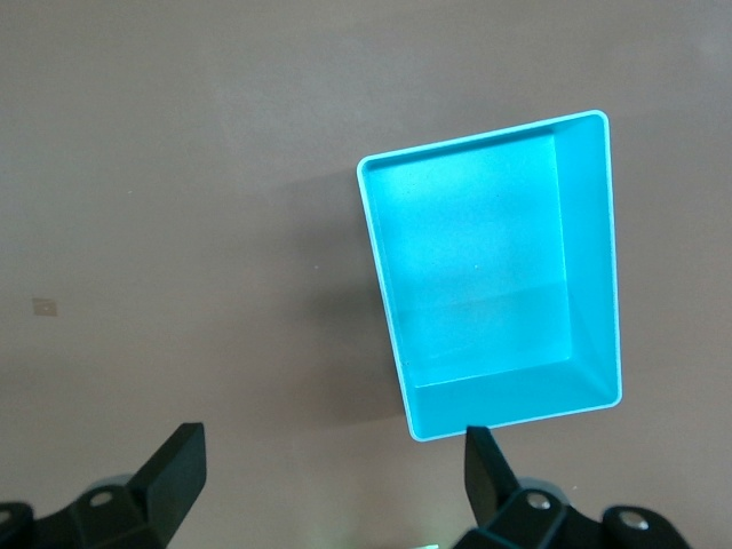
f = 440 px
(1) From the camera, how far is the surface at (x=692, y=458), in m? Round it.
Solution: 0.63 m.
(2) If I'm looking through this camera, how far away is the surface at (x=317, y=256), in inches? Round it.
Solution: 22 in.
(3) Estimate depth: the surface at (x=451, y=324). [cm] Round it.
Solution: 57 cm.
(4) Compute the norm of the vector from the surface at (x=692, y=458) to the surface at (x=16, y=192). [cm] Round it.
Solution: 96 cm.
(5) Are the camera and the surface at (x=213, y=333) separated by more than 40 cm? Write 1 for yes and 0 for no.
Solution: 1
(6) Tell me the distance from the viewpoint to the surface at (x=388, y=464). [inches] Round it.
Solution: 25 in.
